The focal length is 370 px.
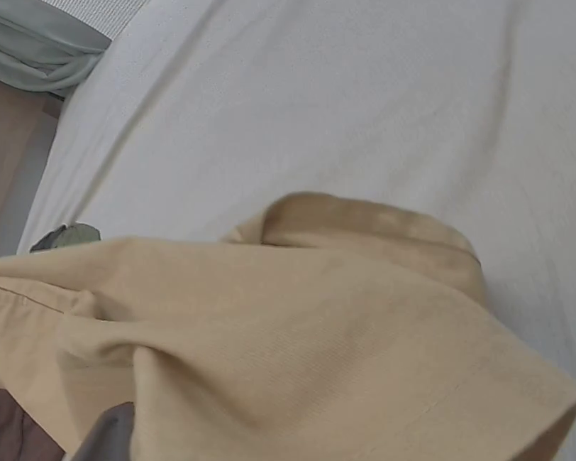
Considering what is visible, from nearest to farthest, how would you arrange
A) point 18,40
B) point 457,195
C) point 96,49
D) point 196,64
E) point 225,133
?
point 457,195
point 225,133
point 196,64
point 18,40
point 96,49

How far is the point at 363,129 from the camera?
0.29 m

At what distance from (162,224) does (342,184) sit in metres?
0.23

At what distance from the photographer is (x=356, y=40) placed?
326 millimetres

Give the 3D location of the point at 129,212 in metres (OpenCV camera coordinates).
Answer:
(-0.221, -0.026, 0.487)

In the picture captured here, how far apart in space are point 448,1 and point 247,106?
22.3 cm

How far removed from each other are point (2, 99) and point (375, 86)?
1.32 m

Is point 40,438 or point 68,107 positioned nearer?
point 40,438

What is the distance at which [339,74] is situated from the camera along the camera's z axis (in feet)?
1.07

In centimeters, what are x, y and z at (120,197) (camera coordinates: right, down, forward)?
(-25.5, -5.1, 52.5)

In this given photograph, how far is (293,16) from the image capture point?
1.326 feet

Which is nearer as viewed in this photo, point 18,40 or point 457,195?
point 457,195

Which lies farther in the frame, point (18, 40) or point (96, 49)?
point (96, 49)

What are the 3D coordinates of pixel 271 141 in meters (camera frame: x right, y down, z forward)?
(-0.013, -0.083, 0.351)

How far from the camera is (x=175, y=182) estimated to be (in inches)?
17.06

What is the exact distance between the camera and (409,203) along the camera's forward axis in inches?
9.64

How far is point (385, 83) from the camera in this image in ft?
0.95

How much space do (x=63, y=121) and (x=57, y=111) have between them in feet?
0.59

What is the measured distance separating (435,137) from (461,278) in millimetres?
110

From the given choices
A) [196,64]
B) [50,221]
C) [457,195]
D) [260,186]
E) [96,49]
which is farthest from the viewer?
[96,49]

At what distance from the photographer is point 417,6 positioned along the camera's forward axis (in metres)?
0.29

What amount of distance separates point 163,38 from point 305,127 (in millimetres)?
554

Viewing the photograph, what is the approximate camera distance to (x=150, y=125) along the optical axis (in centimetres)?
55.3
